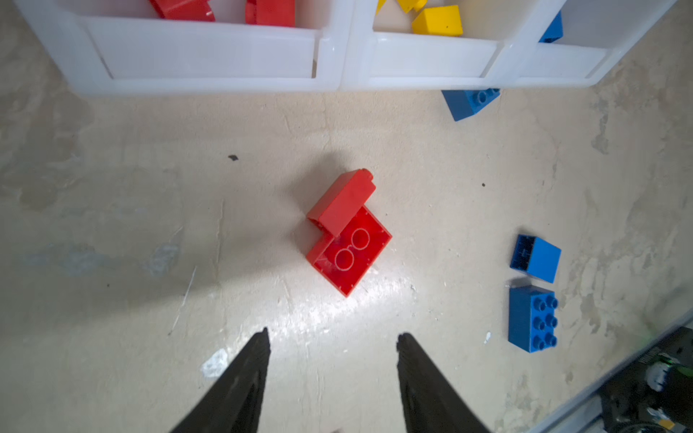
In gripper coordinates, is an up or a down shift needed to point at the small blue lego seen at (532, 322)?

Shift down.

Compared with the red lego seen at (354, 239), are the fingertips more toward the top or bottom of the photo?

The fingertips are closer to the bottom edge than the red lego seen at (354, 239).

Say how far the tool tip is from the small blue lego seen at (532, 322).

Around 20.9 cm, I'd say.

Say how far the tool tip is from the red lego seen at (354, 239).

Around 7.0 cm, I'd say.

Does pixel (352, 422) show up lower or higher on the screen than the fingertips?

In the 2D image, pixel (352, 422) appears lower than the fingertips.

